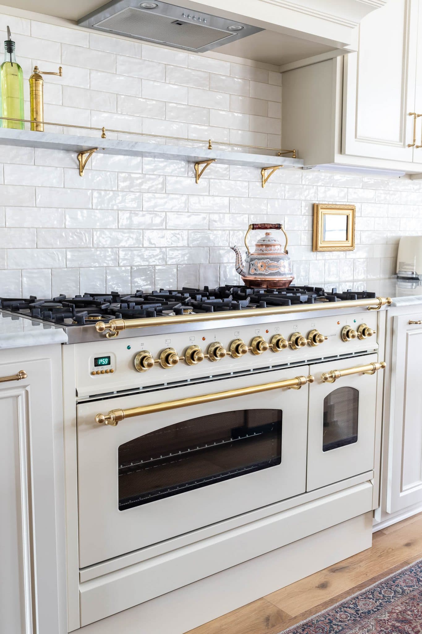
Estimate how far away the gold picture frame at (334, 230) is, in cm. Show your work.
Edges: (333, 204), (333, 251)
Actual size ≈ 23.9 cm
Apparent size = 251 − 204 = 47 px
Focal length ≈ 590 px
Depth = focal length × actual size / apparent size = 590 × 23.9 / 47 = 300.0 cm
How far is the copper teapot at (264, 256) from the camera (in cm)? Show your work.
Edges: (262, 223), (262, 288)
Actual size ≈ 25.8 cm
Apparent size = 288 − 223 = 65 px
Depth = focal length × actual size / apparent size = 590 × 25.8 / 65 = 234.2 cm
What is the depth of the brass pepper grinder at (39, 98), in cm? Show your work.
Edges: (59, 67), (37, 131)
Actual size ≈ 22.9 cm
Apparent size = √((59 − 37)² + (131 − 67)²) = 68 px
Depth = focal length × actual size / apparent size = 590 × 22.9 / 68 = 198.7 cm
